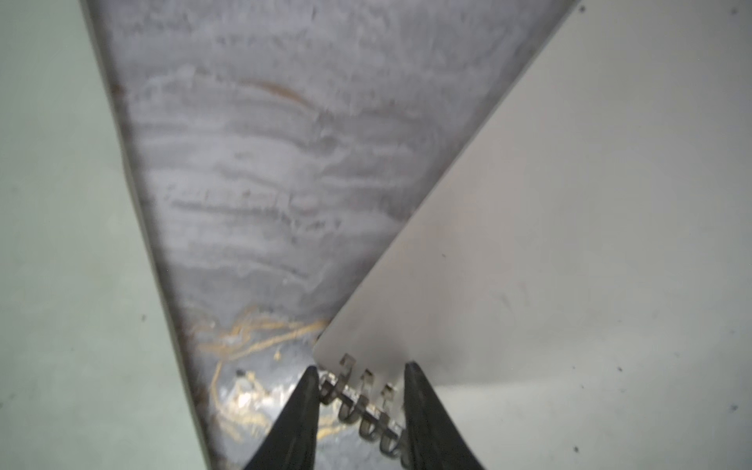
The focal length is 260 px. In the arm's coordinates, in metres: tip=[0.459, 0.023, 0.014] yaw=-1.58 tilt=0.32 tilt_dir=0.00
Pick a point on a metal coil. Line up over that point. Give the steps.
Metal coil: at (366, 400)
Going straight down, the gripper lands at: (367, 370)
Error right in the image ≈ -0.001 m
Error up in the image ≈ -0.008 m
Image right, in the arm's axes = (cos(yaw), sin(yaw)) = (cos(-1.58), sin(-1.58)) = (-0.009, -1.000)
Image up, in the arm's axes = (-sin(yaw), cos(yaw)) = (1.000, -0.009)
Move = error right * image right + error up * image up = -0.001 * (-0.009, -1.000) + (-0.008) * (1.000, -0.009) = (-0.008, 0.001) m
Goal = tip + move = (0.459, 0.023) + (-0.008, 0.001) = (0.451, 0.024) m
Length of the move = sqrt((-0.008)^2 + 0.001^2) = 0.008 m
Lined up before moving (within 0.02 m)? 0.008 < 0.02, so yes
